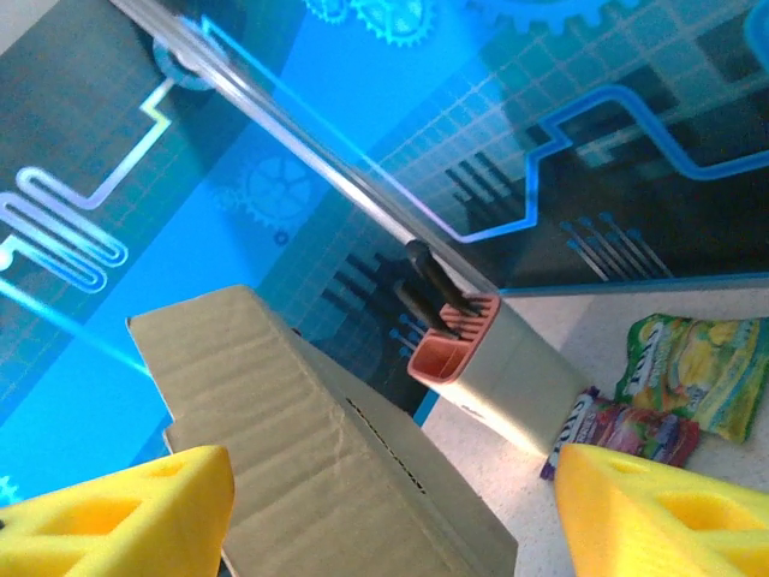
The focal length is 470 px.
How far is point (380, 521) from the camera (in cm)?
15.1
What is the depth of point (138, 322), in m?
0.191
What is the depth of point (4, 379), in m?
0.722
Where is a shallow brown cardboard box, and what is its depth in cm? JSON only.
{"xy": [345, 492], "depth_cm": 15.6}
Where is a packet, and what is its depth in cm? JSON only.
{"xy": [661, 438], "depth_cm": 48.3}
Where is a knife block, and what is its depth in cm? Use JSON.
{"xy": [502, 375], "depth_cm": 55.8}
